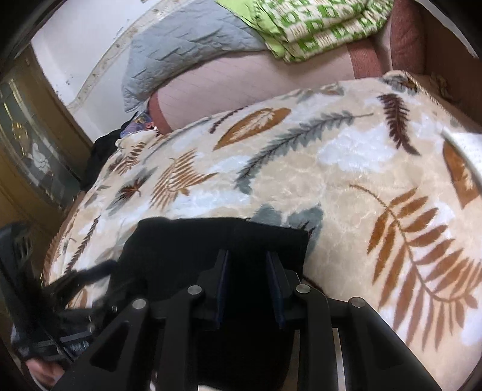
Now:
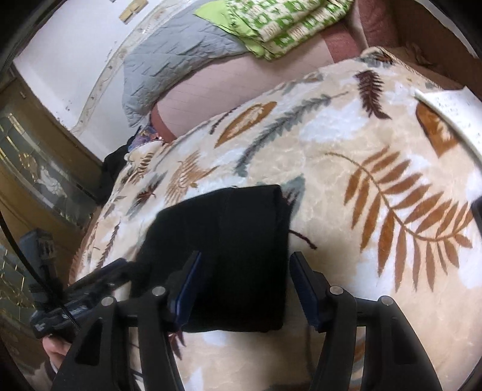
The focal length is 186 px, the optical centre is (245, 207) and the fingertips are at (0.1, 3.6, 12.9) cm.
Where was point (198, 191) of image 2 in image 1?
[189, 200]
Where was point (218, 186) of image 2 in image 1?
[215, 199]
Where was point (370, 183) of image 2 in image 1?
[396, 231]
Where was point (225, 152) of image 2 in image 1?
[226, 158]
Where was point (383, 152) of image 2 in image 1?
[410, 194]
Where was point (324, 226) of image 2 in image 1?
[341, 276]
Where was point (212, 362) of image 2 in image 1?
out of view
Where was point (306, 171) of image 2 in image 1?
[325, 202]
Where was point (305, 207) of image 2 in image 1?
[321, 249]
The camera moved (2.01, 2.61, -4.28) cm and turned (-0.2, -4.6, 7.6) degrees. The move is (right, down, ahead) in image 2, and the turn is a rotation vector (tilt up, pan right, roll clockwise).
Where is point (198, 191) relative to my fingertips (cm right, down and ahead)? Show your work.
Same point in image 1: (189, 200)
Lens distortion: small
Without the rotation = (189, 200) rotated by (0.2, 4.6, -7.6) degrees = (204, 206)
Parallax in y = 206 - 191 = 15 px
Pixels from centre = 206 - 207 = -1 px
Depth = (focal length × move down - pixels from centre × move ahead) / parallax = (186 × 2.61 - (-1) × (-4.28)) / 15 = (485.46 - 4.28) / 15 = 481.18 / 15 = 32.1 cm
Right of the camera ≈ -8.5 cm
Down from the camera ≈ -2.8 cm
From the fingertips = (right, down, depth) - fingertips = (-8.5, -2.8, 32.1) - (0.1, 3.6, 12.9) = (-8.6, -6.4, 19.2) cm
Between the fingers? no
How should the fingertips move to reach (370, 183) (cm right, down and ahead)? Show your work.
Same point in image 1: (396, 231)
Lens distortion: too large to triangulate
Depth ≈ 15.5 cm
Right of the camera ≈ 12.5 cm
Down from the camera ≈ -2.4 cm
From the fingertips = (right, down, depth) - fingertips = (12.5, -2.4, 15.5) - (0.1, 3.6, 12.9) = (12.4, -6.0, 2.6) cm
Between the fingers? no
